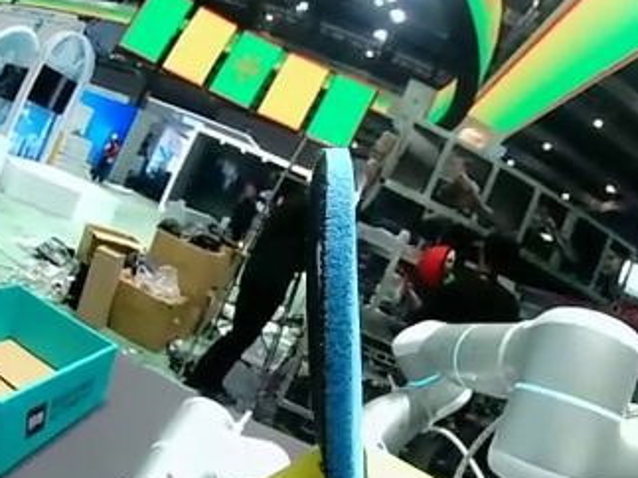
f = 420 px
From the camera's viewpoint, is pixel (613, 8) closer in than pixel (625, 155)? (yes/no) yes
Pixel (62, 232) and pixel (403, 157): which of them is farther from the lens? pixel (62, 232)
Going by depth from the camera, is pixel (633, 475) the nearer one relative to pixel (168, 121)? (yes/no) yes
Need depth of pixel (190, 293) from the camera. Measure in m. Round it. 3.2
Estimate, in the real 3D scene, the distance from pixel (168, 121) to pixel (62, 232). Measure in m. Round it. 2.8
